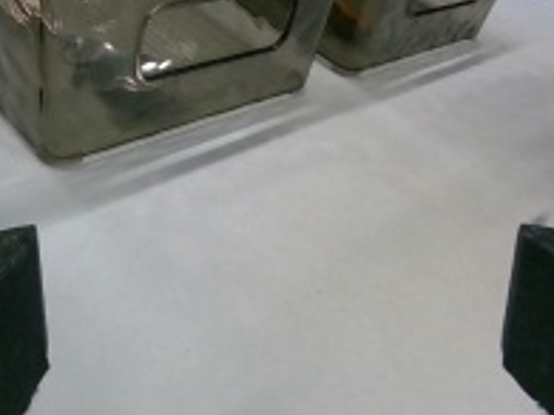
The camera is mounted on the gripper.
Prompt: Range to point (509, 169)?
1. 18.5 cm
2. 31.7 cm
Response: 2

Prompt: How far is point (376, 1) from me, looking through this camera?
1. 23.1 cm
2. 32.6 cm
Response: 2

Prompt: What depth does the camera see point (402, 214) at?
1. 26.7 cm
2. 12.9 cm
Response: 1

Prompt: Estimate depth: point (382, 117).
1. 12.9 cm
2. 32.5 cm
3. 20.5 cm
Response: 2

Prompt: Length of the straight line joining point (509, 169) and point (382, 117)?
1. 3.5 cm
2. 13.2 cm
3. 6.8 cm
4. 1.8 cm
Response: 3

Prompt: am i right that point (103, 81) is further from camera than point (92, 370)
1. No
2. Yes
Response: 2

Prompt: So is point (367, 325) further from the camera than 40 cm, would you say?
1. No
2. Yes
Response: 1

